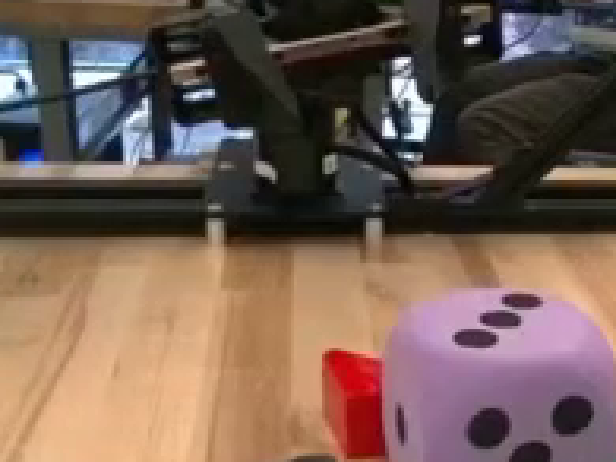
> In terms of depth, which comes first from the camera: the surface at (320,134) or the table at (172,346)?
the table at (172,346)
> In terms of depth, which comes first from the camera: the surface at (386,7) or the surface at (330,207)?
the surface at (386,7)
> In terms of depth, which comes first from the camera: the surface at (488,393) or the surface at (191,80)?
the surface at (488,393)
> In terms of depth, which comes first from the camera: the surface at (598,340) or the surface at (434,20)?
the surface at (598,340)
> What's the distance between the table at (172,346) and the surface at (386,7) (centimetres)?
about 21.4 cm
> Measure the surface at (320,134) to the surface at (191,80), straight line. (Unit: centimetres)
about 17.7 cm
